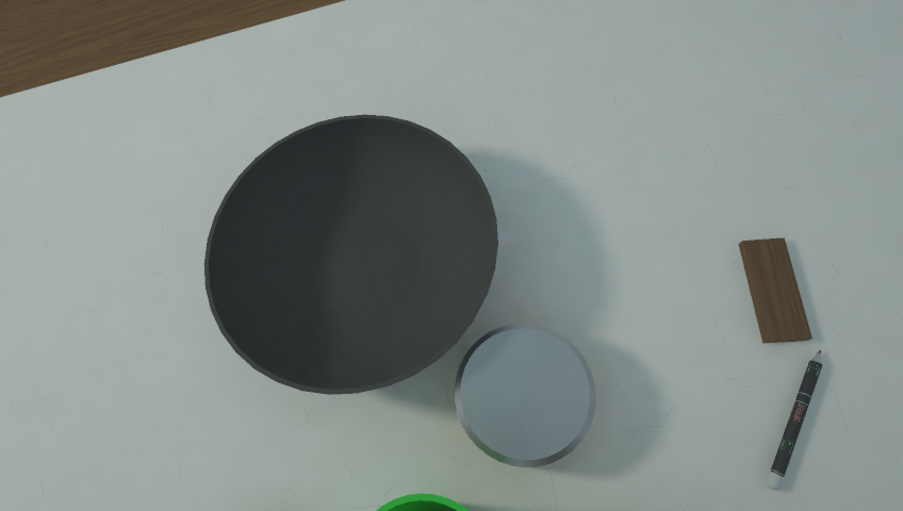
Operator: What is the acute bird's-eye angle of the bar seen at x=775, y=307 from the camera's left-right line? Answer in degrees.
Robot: 88
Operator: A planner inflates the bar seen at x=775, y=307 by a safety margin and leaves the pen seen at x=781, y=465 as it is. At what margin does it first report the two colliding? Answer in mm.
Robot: 8
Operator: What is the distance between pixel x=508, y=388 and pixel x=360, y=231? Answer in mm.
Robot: 162
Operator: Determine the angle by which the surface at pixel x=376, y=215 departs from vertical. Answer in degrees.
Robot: 85
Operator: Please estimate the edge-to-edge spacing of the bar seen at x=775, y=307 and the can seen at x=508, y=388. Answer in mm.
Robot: 118
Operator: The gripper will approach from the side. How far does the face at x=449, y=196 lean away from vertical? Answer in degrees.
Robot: 47
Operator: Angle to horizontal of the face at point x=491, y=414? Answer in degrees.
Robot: 0
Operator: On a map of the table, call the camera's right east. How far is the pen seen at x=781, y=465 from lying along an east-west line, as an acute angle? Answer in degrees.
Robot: 61
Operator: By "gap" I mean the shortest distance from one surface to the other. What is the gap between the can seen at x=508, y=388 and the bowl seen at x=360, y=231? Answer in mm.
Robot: 11
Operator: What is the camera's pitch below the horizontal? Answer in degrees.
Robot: 69
